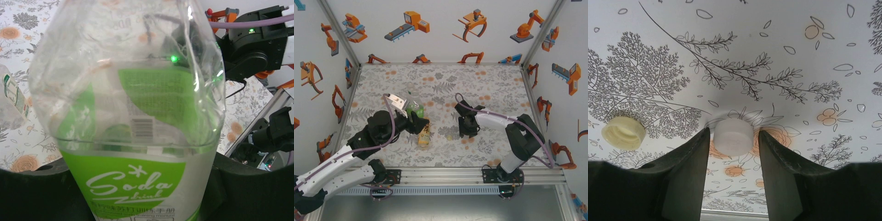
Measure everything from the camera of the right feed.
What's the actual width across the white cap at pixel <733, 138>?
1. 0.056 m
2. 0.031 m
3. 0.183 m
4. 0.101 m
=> 2
